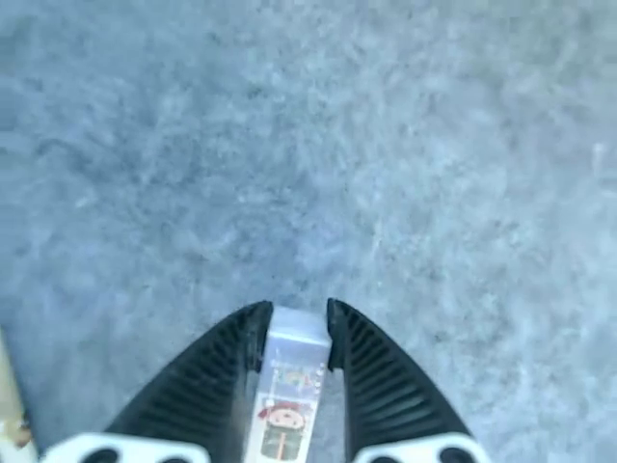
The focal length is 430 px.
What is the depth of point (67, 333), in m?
0.151
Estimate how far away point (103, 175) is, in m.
0.144
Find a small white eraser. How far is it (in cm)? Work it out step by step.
Pixel: (287, 381)
Edges: (258, 383), (320, 395)
Span in the image = √((320 − 258)² + (395 − 383)²) = 63 px
Physical span ≈ 1.7 cm
Distance = focal length × physical span ÷ span in the image = 430 × 1.7 ÷ 63 = 11.6 cm
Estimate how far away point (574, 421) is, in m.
0.152
